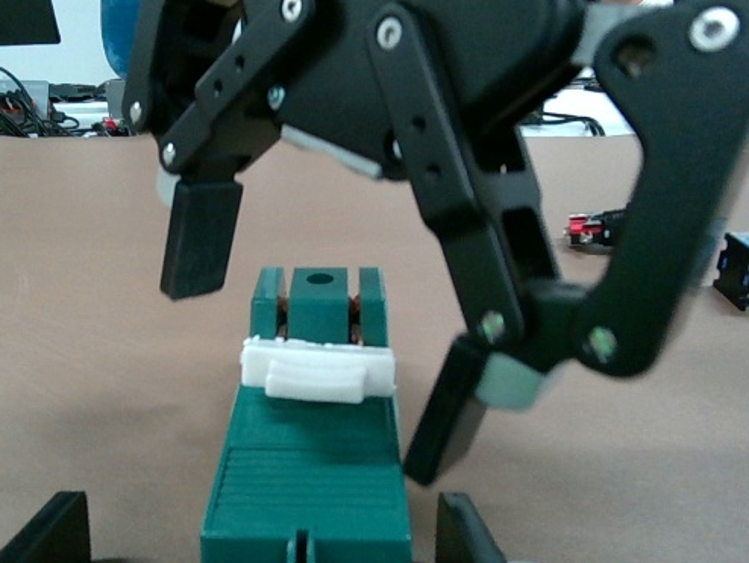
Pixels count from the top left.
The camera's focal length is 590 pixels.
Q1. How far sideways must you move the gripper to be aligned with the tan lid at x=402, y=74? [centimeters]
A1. Not in the image

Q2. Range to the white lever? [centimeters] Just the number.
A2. 14.0

